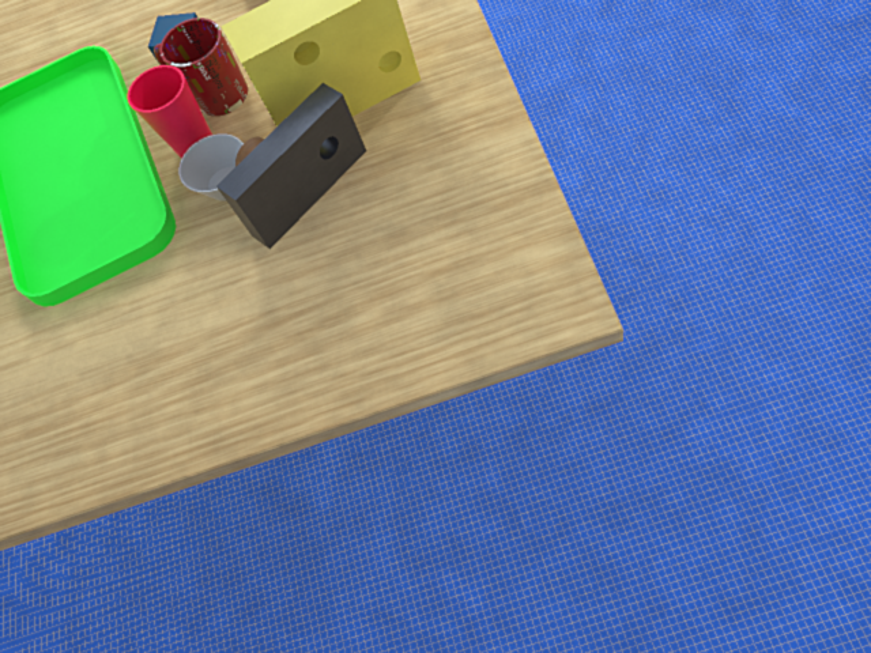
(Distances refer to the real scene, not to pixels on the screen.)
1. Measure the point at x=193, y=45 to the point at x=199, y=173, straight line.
~0.188 m
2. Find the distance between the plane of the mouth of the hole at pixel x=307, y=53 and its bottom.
~0.026 m
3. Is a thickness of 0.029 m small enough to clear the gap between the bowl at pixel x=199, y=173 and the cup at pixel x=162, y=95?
no
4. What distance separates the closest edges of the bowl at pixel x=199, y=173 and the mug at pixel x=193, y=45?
~0.075 m
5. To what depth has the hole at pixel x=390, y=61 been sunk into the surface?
~0.011 m
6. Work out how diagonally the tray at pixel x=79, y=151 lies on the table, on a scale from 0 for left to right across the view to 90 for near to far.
~65°
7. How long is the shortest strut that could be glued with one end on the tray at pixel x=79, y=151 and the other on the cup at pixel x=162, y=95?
~0.031 m
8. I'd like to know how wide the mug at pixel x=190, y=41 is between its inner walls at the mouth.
~0.077 m
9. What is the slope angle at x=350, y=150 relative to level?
~90°
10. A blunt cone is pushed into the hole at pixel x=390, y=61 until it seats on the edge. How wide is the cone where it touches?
~0.032 m
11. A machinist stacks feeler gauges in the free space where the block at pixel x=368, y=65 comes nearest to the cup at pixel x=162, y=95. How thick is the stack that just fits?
~0.071 m
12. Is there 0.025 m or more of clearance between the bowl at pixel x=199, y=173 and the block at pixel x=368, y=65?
yes
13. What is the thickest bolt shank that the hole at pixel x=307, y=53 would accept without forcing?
~0.033 m
